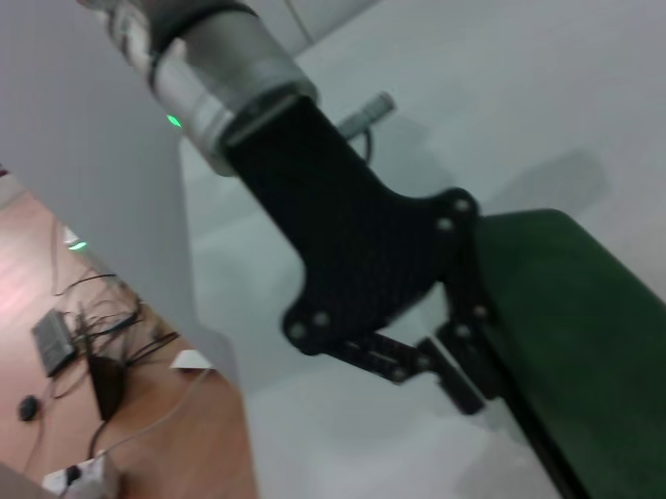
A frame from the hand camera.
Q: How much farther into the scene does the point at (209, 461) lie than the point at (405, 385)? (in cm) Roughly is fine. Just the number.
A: 116
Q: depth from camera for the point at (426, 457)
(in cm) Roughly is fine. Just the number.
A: 29
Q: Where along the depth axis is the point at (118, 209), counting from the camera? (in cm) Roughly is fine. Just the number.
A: 80
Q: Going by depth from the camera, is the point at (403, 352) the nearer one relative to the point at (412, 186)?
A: Yes
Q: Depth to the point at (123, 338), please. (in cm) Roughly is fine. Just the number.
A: 205
